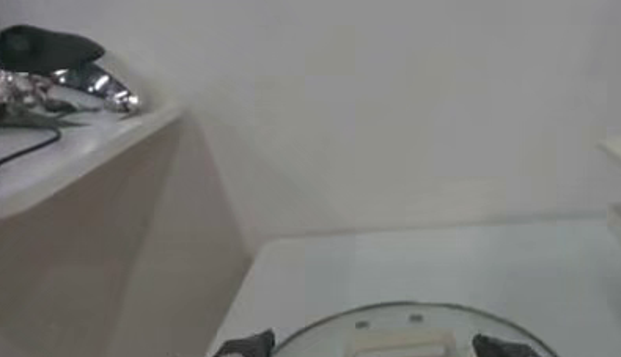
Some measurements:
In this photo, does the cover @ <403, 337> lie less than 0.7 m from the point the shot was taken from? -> yes
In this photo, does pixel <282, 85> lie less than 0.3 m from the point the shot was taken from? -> no
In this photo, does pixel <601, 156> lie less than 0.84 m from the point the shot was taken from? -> yes
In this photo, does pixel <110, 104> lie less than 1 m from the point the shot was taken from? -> yes
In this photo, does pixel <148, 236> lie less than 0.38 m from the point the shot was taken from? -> no
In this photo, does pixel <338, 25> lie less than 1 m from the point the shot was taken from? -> yes
